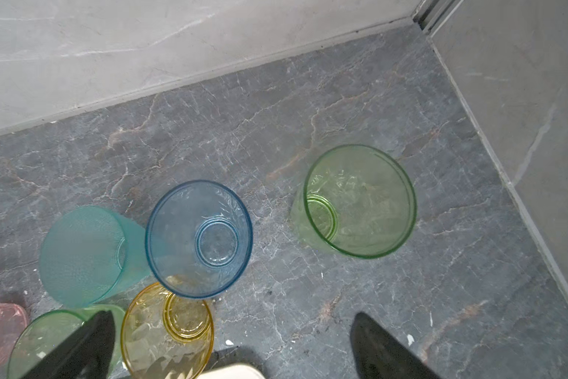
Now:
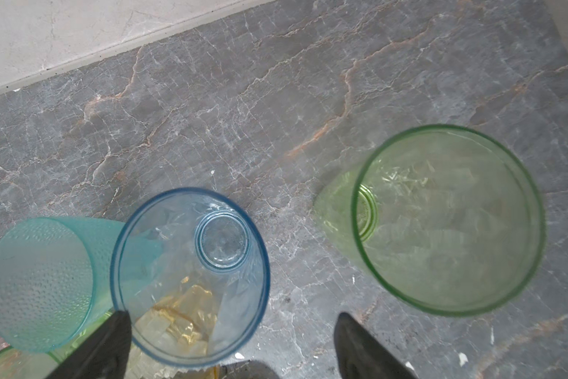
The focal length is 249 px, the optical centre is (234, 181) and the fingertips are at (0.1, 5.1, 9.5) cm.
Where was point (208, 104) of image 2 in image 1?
[208, 137]
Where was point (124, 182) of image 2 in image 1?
[138, 195]
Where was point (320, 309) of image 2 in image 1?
[296, 300]
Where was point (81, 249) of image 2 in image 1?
[120, 232]
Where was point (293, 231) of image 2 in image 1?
[274, 236]
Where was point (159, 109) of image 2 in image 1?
[169, 140]
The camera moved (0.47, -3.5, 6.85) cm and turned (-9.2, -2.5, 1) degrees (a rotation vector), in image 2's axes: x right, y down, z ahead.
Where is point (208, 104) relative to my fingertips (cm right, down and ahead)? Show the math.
Match in image 1: (208, 137)
Lens distortion: small
Without the rotation = (208, 137) rotated by (9.2, 2.5, -1) degrees = (217, 95)
Shift in x = 217 - 208 = 9 px, too small to triangulate
Estimated depth ~ 27.8 cm
Right of the camera ~ -2.9 cm
Down from the camera ~ -8.0 cm
Offset = (right, down, depth) - fingertips = (-2.9, -8.0, 27.8) - (0.1, 5.1, 9.5) = (-3.0, -13.1, 18.3) cm
Between the fingers? no
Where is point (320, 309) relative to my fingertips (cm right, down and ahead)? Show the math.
Match in image 1: (296, 300)
Lens distortion: small
Without the rotation = (296, 300) rotated by (9.2, 2.5, -1) degrees = (305, 254)
Shift in y = 254 - 309 = -55 px
Pixels from centre = 254 - 181 = 73 px
Depth = (focal length * move down - pixels from centre * move ahead) / shift = (249 * (-3.5) - 73 * 6.85) / (-55) = (-871.5 - 500.05) / (-55) = -1371.55 / (-55) = 24.9 cm
Right of the camera ~ 8.6 cm
Down from the camera ~ 12.0 cm
Offset = (right, down, depth) - fingertips = (8.6, 12.0, 24.9) - (0.1, 5.1, 9.5) = (8.5, 6.9, 15.4) cm
Between the fingers? no
